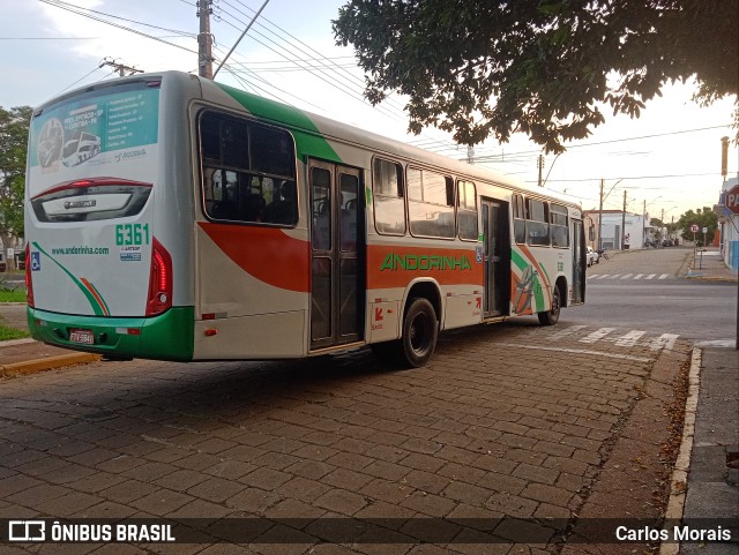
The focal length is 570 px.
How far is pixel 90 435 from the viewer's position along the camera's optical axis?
494 cm

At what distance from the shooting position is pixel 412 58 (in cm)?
698

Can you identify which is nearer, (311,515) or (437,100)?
(311,515)

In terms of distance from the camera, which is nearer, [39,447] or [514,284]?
[39,447]

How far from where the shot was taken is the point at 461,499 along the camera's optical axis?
3822 mm

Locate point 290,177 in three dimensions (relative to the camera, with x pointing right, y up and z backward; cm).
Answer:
(-78, 99, -566)

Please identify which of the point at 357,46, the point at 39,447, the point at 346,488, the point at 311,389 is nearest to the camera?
the point at 346,488

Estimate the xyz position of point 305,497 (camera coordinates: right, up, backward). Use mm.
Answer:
(-421, -1449, -3756)

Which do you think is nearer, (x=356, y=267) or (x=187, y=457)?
(x=187, y=457)

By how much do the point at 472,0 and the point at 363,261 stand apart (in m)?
3.09

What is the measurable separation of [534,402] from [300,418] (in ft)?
8.49

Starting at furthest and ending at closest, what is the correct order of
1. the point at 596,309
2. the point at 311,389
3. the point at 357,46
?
the point at 596,309
the point at 357,46
the point at 311,389

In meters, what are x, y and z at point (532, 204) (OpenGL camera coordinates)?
(3.29, 1.46, -11.51)

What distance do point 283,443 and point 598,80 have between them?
4.65 meters

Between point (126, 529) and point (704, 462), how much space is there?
4.21m

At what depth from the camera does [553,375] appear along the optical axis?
7625 mm

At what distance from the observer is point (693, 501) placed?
3.76m

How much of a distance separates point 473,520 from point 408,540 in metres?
0.50

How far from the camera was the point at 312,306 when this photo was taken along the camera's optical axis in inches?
236

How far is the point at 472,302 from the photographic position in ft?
30.2

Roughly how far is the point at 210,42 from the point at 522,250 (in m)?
10.4

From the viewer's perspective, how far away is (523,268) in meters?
10.9

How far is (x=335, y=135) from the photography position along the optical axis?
6.36 meters
